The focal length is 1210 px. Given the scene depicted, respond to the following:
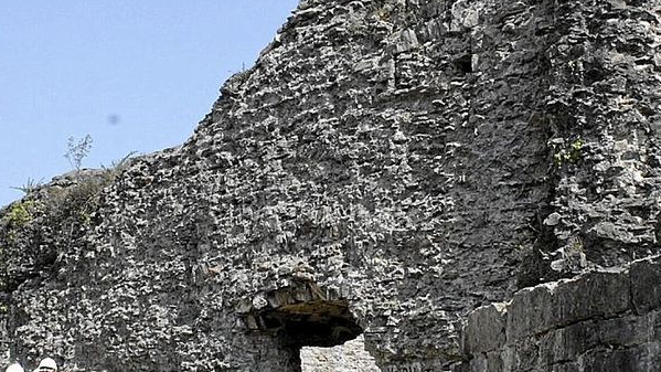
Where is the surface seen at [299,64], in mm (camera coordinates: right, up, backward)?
(-461, 1807, -18097)

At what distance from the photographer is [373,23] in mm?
17546

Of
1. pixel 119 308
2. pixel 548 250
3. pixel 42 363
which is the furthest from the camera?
pixel 119 308

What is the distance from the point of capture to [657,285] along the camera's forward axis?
20.9ft

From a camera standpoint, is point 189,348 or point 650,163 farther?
point 189,348

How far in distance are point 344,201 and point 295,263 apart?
1.16 meters

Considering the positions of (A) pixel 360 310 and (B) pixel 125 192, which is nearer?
(A) pixel 360 310

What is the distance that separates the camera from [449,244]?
15802 millimetres

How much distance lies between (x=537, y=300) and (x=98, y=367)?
43.0ft

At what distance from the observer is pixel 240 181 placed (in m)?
18.3

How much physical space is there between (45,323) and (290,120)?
19.6 feet

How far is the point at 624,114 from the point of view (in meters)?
14.1

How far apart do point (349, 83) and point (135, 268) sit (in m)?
4.83

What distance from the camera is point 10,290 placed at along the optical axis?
71.2 feet

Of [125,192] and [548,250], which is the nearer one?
[548,250]

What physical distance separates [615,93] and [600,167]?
100 centimetres

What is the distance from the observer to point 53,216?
21.6m

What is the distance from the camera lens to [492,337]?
8381mm

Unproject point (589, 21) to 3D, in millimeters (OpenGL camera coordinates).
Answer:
(3122, 1979, -14701)

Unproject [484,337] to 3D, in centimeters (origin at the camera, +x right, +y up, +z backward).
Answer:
(109, -107, -857)

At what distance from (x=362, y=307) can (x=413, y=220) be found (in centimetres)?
136

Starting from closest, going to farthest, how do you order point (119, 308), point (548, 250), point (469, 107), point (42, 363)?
1. point (42, 363)
2. point (548, 250)
3. point (469, 107)
4. point (119, 308)

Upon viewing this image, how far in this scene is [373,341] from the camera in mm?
16082
